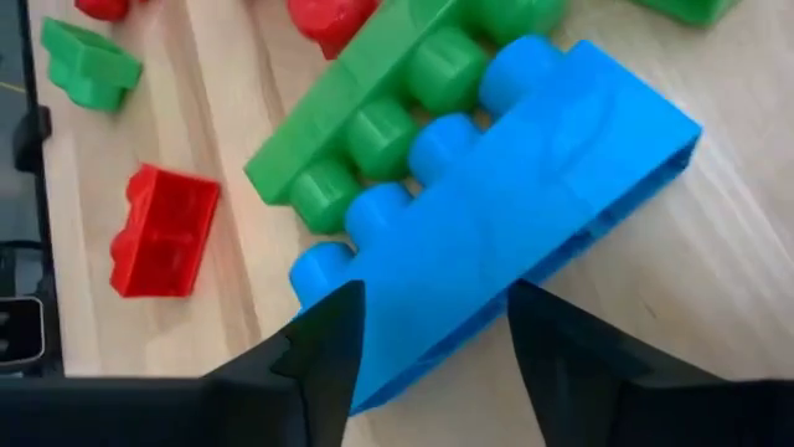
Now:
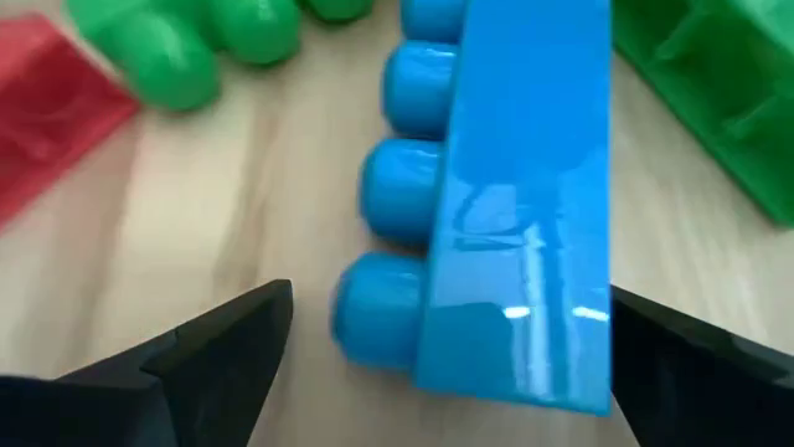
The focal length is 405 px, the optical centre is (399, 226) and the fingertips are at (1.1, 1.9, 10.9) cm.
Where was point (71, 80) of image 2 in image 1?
[180, 191]
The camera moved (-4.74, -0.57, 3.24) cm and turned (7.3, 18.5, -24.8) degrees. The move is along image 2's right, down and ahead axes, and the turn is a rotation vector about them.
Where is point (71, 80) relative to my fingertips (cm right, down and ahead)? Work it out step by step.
Match in image 1: (180, 191)
Lens distortion: small
Corrected for the turn = (180, 191) rotated by (-7.3, -18.5, 24.8) degrees = (16, 96)
Shift in x = 16 - 71 = -55 px
Pixels from centre = 16 - 399 = -383 px
Depth = (focal length × move right - pixels from centre × move ahead) / shift = (405 × (-4.74) - (-383) × 3.24) / (-55) = (-1919.7 - (-1240.92)) / (-55) = -678.78 / (-55) = 12.3 cm
Right of the camera ≈ -10.1 cm
Down from the camera ≈ -4.5 cm
From the fingertips = (right, down, depth) - fingertips = (-10.1, -4.5, 12.3) - (1.1, 1.9, 10.9) = (-11.2, -6.4, 1.4) cm
Would closing now pinch that exact spot? no
